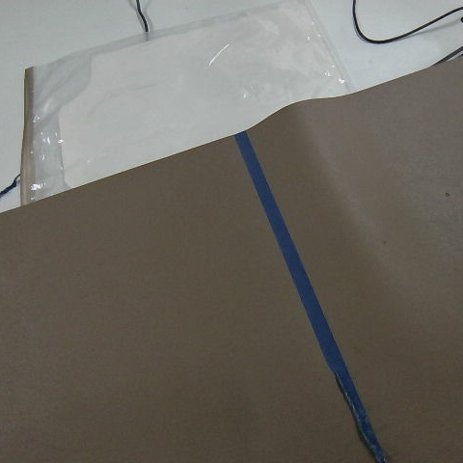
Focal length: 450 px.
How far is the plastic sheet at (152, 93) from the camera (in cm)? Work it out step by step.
Physical span: about 37.5 cm
Edge pixels: (24, 137), (323, 36)
Apparent span = sqrt((323 - 24)^2 + (137 - 36)^2) = 316 px
Depth = focal length * physical span / apparent span = 450 * 37.5 / 316 = 53.4 cm
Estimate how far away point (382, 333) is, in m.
0.281
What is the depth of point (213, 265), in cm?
31.2
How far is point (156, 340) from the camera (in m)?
0.291
